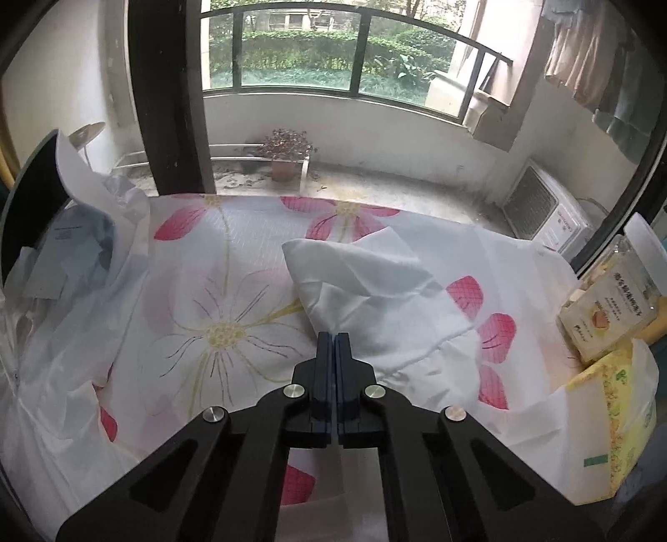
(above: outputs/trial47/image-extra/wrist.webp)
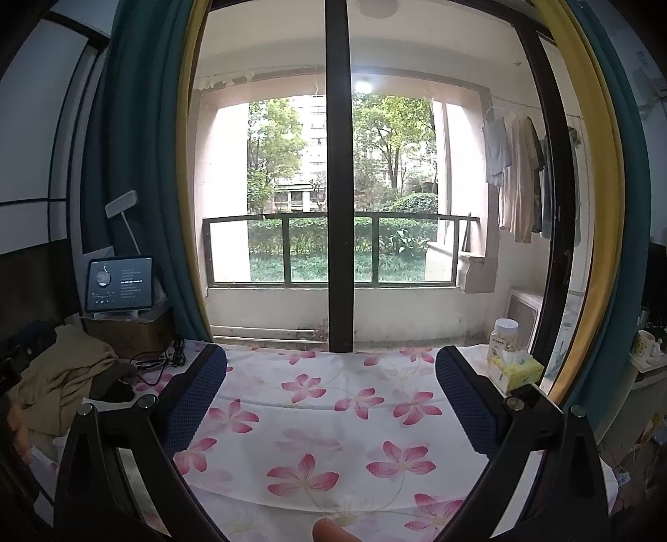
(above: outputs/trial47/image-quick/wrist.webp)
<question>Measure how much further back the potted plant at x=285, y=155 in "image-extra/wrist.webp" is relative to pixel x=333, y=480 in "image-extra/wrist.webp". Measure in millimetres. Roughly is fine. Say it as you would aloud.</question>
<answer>One thousand one hundred eighty-eight millimetres</answer>
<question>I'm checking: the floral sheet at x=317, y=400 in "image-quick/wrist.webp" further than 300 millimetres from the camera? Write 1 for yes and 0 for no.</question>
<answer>1</answer>
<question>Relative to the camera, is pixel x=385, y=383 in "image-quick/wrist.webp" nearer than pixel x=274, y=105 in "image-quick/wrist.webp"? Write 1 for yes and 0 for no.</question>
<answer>1</answer>
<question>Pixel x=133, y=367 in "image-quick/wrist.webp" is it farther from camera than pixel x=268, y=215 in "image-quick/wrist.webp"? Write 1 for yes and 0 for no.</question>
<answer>0</answer>
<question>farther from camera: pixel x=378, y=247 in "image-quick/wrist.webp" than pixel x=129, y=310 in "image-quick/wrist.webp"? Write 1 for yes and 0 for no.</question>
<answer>1</answer>
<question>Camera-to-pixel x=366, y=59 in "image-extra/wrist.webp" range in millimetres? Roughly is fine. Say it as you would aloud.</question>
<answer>One thousand one hundred eleven millimetres</answer>
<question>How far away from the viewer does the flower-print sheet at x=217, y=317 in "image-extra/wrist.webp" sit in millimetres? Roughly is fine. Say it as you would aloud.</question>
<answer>One hundred fifty-one millimetres</answer>
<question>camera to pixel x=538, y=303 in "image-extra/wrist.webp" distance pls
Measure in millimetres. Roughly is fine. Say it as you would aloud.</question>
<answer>One hundred seventy-six millimetres</answer>
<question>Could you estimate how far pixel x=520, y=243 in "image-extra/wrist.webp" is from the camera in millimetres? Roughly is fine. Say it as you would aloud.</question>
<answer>Two hundred twenty-four millimetres</answer>
